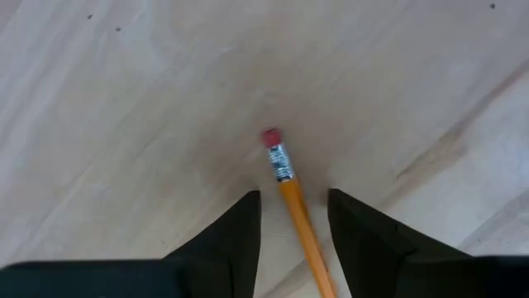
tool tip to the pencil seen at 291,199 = 6 millimeters
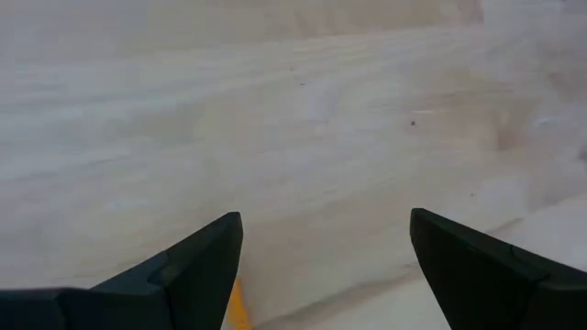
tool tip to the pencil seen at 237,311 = 68 millimeters
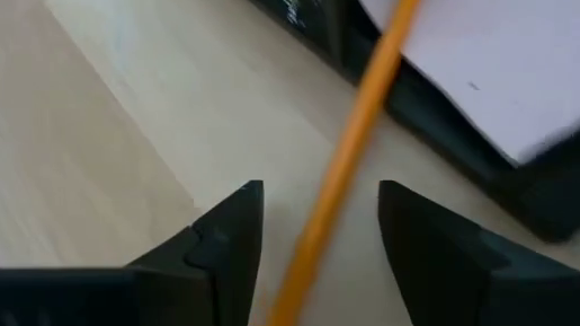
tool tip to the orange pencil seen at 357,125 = 23 millimeters
